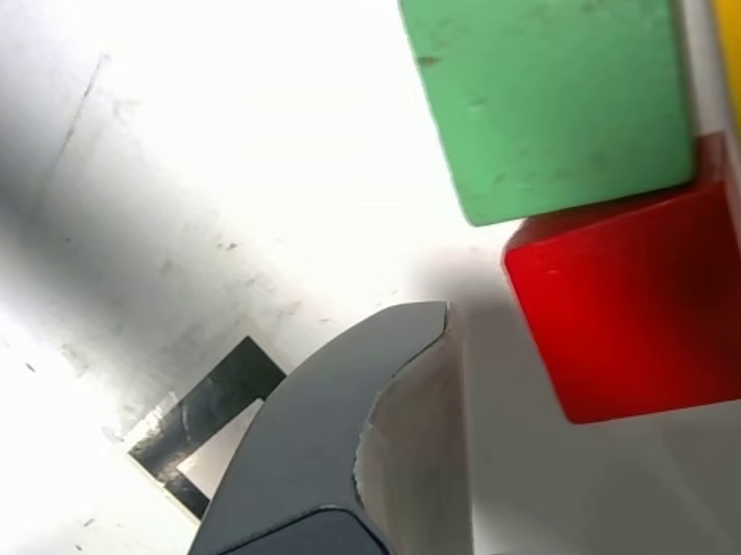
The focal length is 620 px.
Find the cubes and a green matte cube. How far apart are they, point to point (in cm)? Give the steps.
Cubes: at (643, 301), depth ≈ 10.9 cm
Green matte cube: at (555, 86), depth ≈ 9.6 cm
Offset across the image ≈ 3.7 cm
Depth offset = 10.9 − 9.6 = 1.3 cm
Straight-line distance = √(offset across the image² + depth offset²) = √(3.7² + 1.3²) = 3.9 cm
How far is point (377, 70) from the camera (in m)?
0.146
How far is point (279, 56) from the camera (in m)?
0.152
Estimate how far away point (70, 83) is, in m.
0.177
